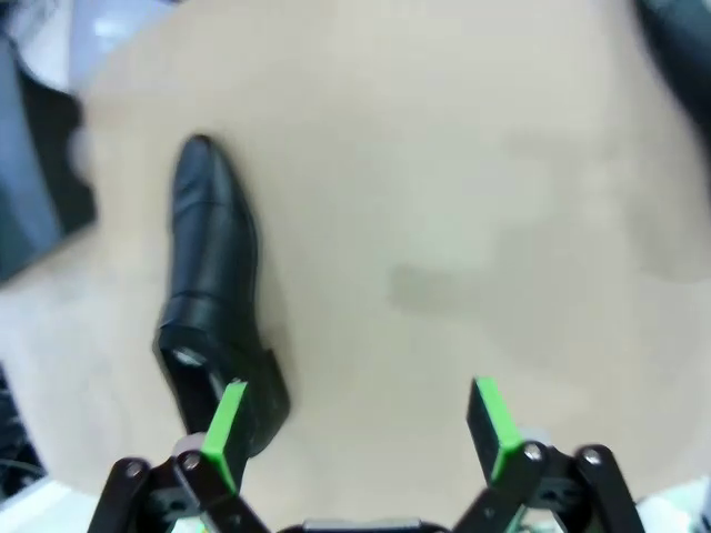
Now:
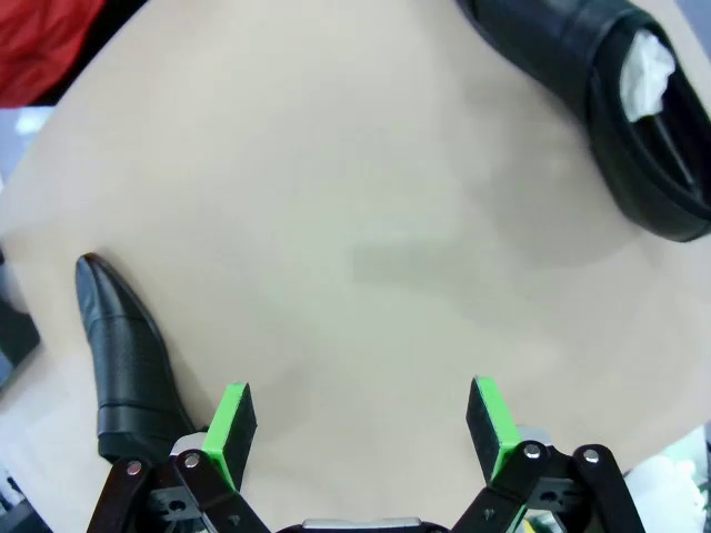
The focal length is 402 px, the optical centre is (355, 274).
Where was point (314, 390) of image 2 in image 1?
[409, 335]
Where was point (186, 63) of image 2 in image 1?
out of view
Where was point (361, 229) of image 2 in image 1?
[511, 189]
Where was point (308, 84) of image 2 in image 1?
[494, 44]
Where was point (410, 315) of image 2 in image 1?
[530, 284]
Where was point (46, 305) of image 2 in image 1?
[118, 182]
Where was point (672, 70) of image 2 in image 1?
out of view
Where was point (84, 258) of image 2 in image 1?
[199, 137]
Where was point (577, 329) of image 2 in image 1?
[662, 340]
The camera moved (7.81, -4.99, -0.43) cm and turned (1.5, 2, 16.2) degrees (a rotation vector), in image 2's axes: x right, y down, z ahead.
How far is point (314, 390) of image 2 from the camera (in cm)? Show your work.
Match in image 1: (409, 335)
Lens distortion: small
Corrected for the turn = (409, 335) rotated by (-1.5, -2, -16.2) degrees = (411, 330)
Disparity in x = 411 − 314 = 97 px
Pixels from centre = 411 − 355 = 56 px
Depth = (focal length × move right − pixels from centre × move ahead) ÷ disparity = (402 × 7.81 − 56 × (-0.43)) ÷ 97 = (3139.62 − (-24.08)) ÷ 97 = 3163.7 ÷ 97 = 32.6 cm
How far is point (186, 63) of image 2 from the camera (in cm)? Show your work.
Match in image 1: out of view, so can't triangulate
Depth ≈ 28.1 cm
